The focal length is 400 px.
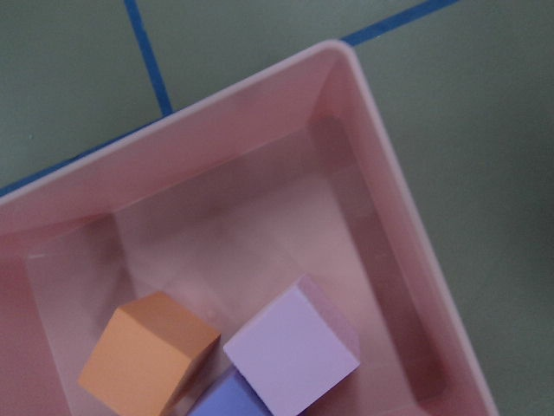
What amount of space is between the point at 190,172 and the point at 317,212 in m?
0.106

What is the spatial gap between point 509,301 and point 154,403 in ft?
0.847

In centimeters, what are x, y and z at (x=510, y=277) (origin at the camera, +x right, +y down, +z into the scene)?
(16.9, 5.2, 28.8)

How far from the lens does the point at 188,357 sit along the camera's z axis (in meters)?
0.262

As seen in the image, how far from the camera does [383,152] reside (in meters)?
0.211

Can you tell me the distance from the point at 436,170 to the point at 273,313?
16.1cm

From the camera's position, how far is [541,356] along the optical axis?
0.930ft

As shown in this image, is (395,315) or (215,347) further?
(215,347)

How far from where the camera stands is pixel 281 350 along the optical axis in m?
0.248

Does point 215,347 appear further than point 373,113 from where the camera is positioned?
Yes

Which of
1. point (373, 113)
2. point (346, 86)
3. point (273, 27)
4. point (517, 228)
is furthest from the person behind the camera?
point (273, 27)

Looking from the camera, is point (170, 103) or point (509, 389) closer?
point (509, 389)

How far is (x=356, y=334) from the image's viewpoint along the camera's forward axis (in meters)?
0.295

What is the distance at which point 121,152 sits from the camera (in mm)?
235

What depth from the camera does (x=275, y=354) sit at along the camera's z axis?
0.249m

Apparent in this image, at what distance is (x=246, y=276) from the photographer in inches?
12.61

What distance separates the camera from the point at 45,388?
0.331m

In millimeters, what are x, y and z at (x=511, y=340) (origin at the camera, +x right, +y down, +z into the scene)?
(169, 96, 287)

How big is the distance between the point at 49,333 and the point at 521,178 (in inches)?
15.91

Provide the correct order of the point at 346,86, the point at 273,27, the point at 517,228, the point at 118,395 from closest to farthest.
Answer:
the point at 346,86 < the point at 118,395 < the point at 517,228 < the point at 273,27

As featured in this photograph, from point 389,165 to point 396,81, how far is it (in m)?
0.126

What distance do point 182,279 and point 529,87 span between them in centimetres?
30.2

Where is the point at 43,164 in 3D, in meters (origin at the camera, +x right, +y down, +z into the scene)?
(-0.209, -0.038, 0.357)
